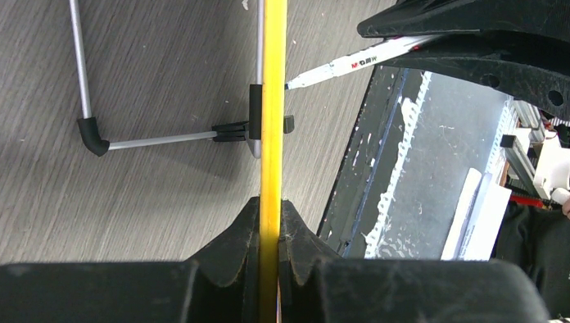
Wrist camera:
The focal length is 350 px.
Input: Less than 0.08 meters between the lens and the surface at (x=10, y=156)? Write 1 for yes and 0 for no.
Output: 0
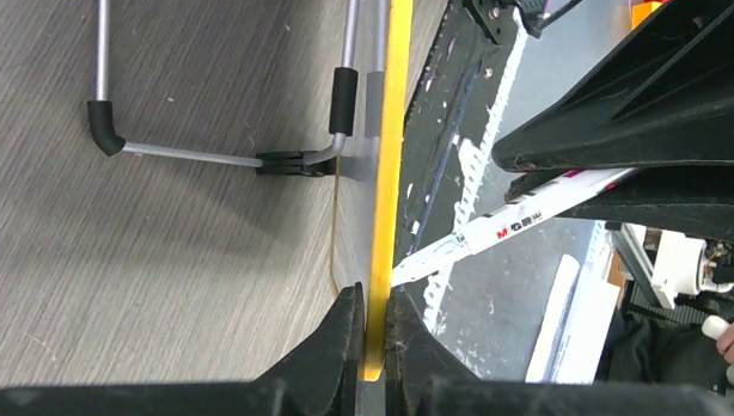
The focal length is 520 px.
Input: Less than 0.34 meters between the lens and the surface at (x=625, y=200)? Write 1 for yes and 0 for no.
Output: 1
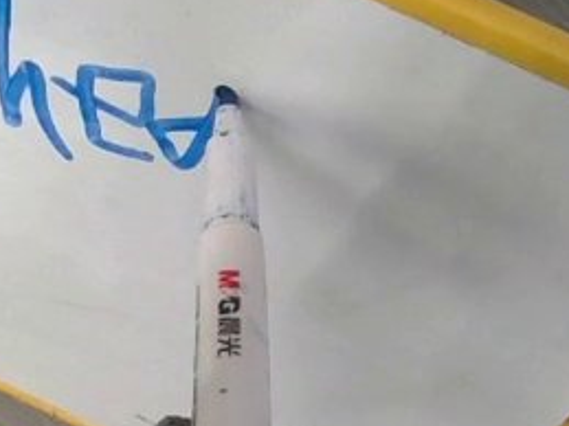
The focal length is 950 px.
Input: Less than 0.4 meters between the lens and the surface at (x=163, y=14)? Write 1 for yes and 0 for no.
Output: 1
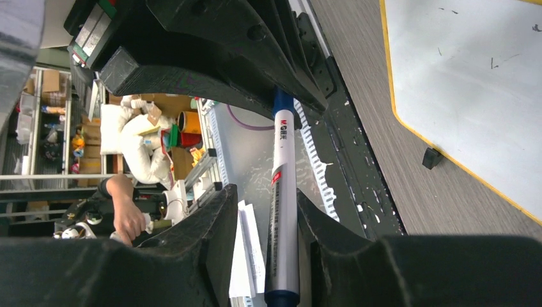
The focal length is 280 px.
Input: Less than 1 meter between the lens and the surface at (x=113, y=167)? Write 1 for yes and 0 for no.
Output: 0
